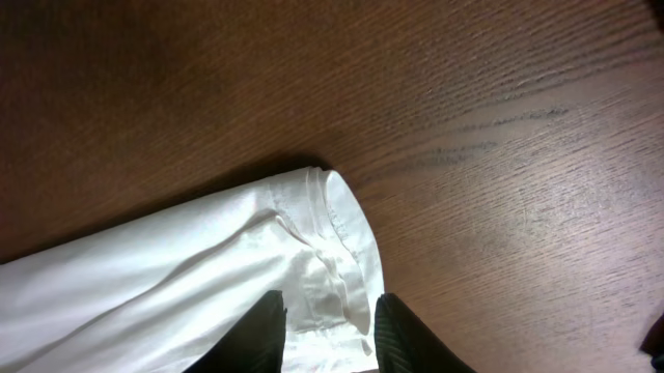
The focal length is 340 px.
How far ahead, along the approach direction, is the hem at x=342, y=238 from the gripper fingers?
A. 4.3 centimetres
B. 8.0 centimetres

B. 8.0 centimetres

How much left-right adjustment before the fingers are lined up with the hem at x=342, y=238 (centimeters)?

right 0.7 centimetres

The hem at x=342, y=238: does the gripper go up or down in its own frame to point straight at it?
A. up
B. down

B. down

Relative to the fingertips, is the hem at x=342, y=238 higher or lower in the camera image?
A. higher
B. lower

A. higher

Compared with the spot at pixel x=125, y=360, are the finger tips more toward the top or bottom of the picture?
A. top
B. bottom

A. top

